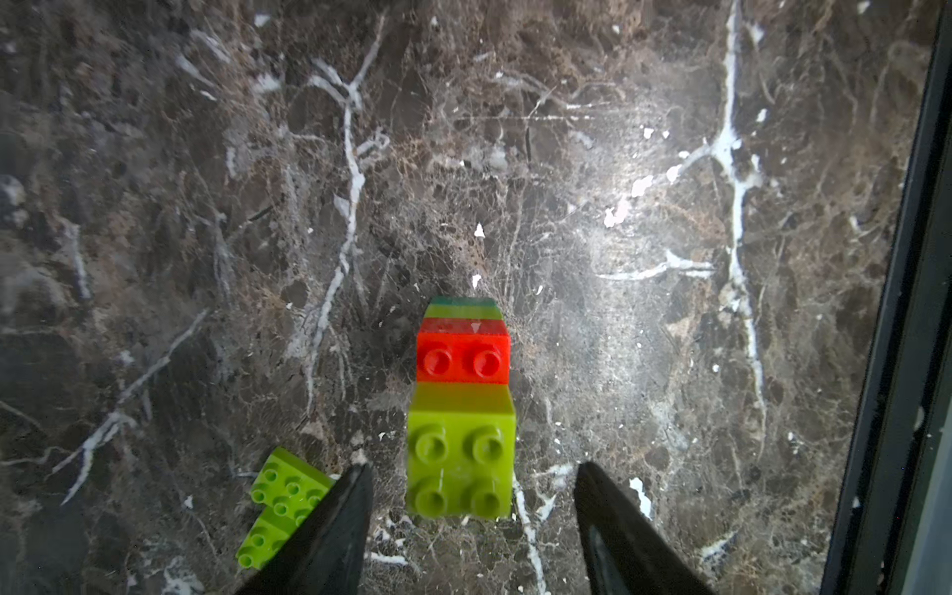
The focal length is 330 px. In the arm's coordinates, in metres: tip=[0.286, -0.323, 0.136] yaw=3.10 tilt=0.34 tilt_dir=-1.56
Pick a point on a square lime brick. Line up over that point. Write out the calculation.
Square lime brick: at (461, 420)
Spot straight below the gripper: (468, 475)
Error right in the image ~ -0.002 m
Error up in the image ~ 0.016 m
Image right, in the arm's axes = (cos(yaw), sin(yaw)) = (cos(3.10), sin(3.10)) = (-0.999, 0.042)
Image up, in the arm's axes = (-sin(yaw), cos(yaw)) = (-0.042, -0.999)
Move = error right * image right + error up * image up = -0.002 * (-0.999, 0.042) + 0.016 * (-0.042, -0.999) = (0.001, -0.016) m
Target = tip + move = (0.286, -0.323) + (0.001, -0.016) = (0.287, -0.339) m
Distance to move = sqrt(0.001**2 + (-0.016)**2) = 0.016 m
Lined up before moving (within 0.02 m)? 0.016 < 0.02, so yes
